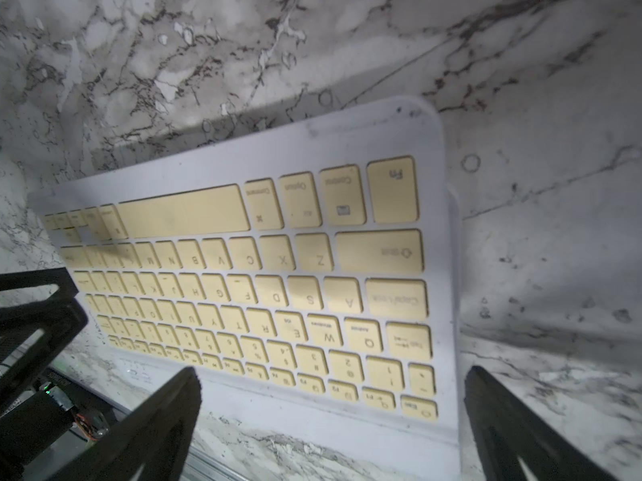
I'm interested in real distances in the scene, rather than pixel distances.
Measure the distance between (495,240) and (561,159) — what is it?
29 millimetres

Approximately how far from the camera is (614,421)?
95 millimetres

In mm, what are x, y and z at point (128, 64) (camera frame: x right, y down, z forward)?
(-93, -79, 133)

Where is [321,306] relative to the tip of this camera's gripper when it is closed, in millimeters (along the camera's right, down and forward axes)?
(-5, -24, 15)

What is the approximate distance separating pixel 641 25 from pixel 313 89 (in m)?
0.089

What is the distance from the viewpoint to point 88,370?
1.065 ft

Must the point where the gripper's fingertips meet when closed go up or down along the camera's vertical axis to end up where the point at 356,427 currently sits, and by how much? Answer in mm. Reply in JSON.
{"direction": "down", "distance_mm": 37}

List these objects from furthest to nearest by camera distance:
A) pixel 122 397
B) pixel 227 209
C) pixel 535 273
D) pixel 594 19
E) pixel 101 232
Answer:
pixel 122 397 > pixel 101 232 > pixel 227 209 > pixel 535 273 > pixel 594 19

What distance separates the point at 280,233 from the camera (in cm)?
10.6

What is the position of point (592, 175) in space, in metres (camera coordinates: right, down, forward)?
(0.079, -0.018, 0.074)

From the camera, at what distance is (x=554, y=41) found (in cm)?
6.7

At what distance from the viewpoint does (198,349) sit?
0.163 meters

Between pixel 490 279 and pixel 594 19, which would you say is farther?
pixel 490 279

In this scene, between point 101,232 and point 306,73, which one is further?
point 101,232

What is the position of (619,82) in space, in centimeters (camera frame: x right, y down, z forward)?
(7.7, -3.8, 6.5)

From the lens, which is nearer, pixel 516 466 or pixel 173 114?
pixel 516 466

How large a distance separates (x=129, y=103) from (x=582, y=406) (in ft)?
0.779

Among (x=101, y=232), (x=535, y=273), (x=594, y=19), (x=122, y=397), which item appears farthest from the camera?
(x=122, y=397)

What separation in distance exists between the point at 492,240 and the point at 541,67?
0.161 ft

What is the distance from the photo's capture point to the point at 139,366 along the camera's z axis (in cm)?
21.5

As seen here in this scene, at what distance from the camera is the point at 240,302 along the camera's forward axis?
131 millimetres

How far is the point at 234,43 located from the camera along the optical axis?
106mm

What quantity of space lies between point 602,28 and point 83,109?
0.228 meters

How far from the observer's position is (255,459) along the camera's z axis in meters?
0.228

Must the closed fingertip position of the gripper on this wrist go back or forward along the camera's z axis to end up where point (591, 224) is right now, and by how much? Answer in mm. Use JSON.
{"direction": "back", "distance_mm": 18}

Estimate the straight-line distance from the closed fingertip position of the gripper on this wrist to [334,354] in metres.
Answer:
0.022
